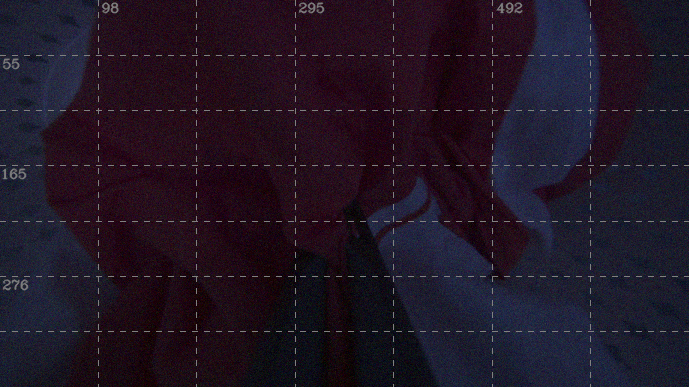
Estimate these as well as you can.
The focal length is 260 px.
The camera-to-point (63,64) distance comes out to 11.1 cm.
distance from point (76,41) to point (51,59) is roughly 1.3 cm
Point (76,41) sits 10.8 cm from the camera.
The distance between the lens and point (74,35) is 10.6 cm.
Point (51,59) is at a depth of 10.6 cm.
